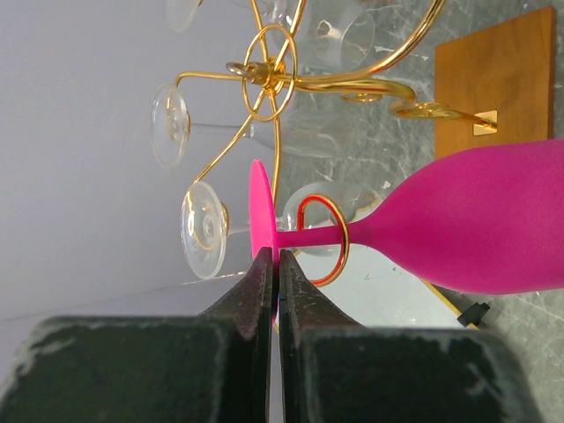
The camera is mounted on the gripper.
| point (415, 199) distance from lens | 161 mm. |
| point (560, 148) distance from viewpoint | 164 mm. |
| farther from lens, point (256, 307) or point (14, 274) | Point (14, 274). |
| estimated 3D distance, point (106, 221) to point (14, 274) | 155 mm. |
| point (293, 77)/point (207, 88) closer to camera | Point (293, 77). |
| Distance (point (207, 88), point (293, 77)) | 418 mm. |
